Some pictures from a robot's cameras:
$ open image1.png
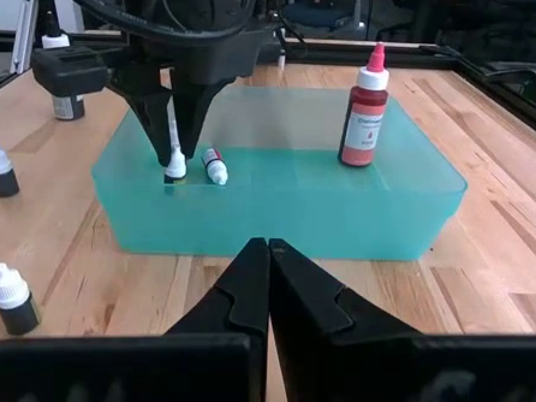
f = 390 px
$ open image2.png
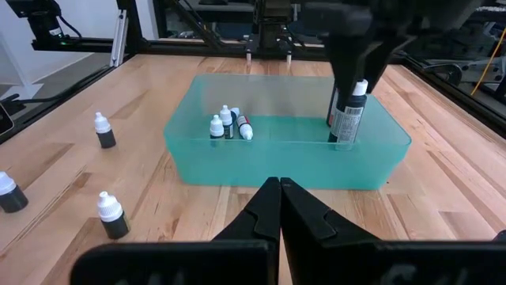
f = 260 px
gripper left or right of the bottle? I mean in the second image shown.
right
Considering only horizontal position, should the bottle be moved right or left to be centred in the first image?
left
